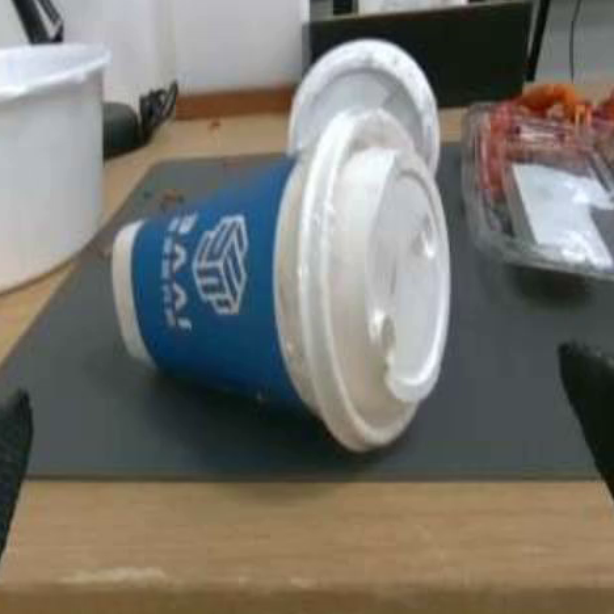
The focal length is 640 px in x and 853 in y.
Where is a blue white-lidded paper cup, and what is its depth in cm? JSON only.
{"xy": [293, 290], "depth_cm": 20.0}
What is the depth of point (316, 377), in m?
0.201
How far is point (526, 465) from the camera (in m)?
0.225
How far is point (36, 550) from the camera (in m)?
0.216
